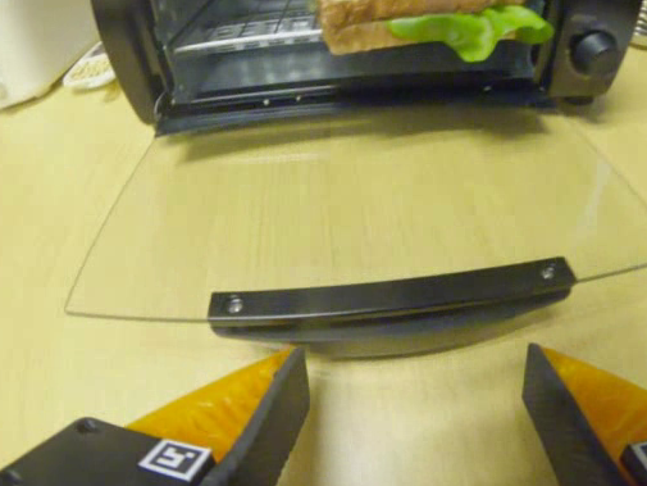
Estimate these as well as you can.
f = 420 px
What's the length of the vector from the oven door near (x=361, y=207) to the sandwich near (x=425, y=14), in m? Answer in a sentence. A string stretched from the oven door near (x=361, y=207) to the sandwich near (x=425, y=14) would measure 0.121 meters.
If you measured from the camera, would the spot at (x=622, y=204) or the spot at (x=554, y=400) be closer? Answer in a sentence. Comparing how far the spot at (x=622, y=204) and the spot at (x=554, y=400) are from the camera, the nearer is the spot at (x=554, y=400).
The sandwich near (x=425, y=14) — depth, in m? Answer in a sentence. From the look of it, the sandwich near (x=425, y=14) is 0.179 meters from the camera.
